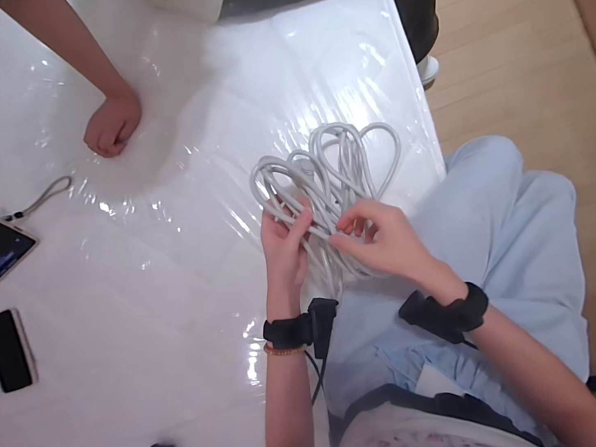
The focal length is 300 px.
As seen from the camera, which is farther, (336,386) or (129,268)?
(129,268)

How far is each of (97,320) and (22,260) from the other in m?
0.20

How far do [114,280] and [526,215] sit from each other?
0.77 metres

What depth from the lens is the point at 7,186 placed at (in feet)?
2.07

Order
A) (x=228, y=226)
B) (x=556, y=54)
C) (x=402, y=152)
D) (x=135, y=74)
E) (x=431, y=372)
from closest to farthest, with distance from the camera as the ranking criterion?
(x=431, y=372) → (x=402, y=152) → (x=228, y=226) → (x=135, y=74) → (x=556, y=54)

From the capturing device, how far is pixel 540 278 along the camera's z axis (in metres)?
0.44

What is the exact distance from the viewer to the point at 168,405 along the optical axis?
559 mm

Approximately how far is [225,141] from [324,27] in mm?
259

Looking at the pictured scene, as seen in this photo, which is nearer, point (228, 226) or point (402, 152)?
point (402, 152)

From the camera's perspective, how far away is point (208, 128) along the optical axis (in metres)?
0.55

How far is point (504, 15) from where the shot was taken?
0.99 metres

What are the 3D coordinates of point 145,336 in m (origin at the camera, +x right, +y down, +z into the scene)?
(-0.297, 0.221, 0.583)

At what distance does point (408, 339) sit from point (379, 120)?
0.35 meters

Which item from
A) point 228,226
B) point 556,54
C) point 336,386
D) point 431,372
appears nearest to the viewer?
point 431,372

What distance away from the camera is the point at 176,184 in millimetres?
560

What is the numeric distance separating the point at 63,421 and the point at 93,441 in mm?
81

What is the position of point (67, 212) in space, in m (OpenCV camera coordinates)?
(-0.446, -0.020, 0.591)

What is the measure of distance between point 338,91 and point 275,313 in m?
0.38

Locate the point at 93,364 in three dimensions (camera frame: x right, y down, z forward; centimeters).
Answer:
(-41.1, 28.4, 60.4)

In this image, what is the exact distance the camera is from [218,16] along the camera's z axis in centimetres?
53.5

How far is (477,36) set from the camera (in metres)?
1.06

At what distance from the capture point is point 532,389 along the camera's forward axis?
29.5 centimetres

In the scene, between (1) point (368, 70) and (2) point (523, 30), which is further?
(2) point (523, 30)
